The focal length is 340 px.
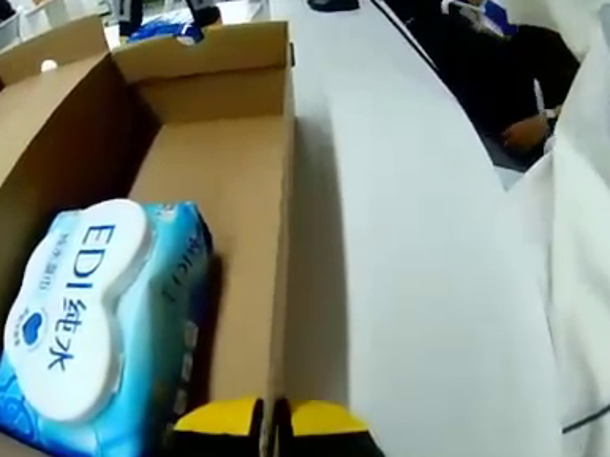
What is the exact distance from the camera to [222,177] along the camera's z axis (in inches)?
9.58

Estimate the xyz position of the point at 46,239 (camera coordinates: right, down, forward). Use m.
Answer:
(-0.138, 0.003, 0.140)

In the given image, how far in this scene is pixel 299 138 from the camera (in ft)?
0.92

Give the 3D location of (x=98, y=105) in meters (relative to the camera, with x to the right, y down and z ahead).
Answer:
(-0.156, -0.100, 0.211)

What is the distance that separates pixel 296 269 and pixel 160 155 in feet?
0.52

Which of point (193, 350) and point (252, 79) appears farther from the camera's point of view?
point (252, 79)

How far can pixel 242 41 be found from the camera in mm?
225

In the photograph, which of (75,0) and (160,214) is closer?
(160,214)

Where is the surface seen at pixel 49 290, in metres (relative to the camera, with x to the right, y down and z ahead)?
(-0.118, 0.027, 0.120)

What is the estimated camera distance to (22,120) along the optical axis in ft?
0.53

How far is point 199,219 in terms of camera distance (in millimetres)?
171

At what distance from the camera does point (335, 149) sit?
271mm

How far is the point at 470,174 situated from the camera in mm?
258

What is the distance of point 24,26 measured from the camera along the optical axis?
2.07 m

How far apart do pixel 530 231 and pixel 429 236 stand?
96 millimetres

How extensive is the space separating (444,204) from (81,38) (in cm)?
33.0

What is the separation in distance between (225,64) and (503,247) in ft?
0.83

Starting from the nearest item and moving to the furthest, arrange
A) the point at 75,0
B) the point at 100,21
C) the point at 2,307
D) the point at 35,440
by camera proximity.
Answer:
the point at 35,440
the point at 2,307
the point at 100,21
the point at 75,0

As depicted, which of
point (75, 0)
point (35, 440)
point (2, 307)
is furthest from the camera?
point (75, 0)

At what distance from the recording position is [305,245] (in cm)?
21.5

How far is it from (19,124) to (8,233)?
91 millimetres

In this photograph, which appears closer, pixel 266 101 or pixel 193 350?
pixel 193 350

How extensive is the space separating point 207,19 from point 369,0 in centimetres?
44.9
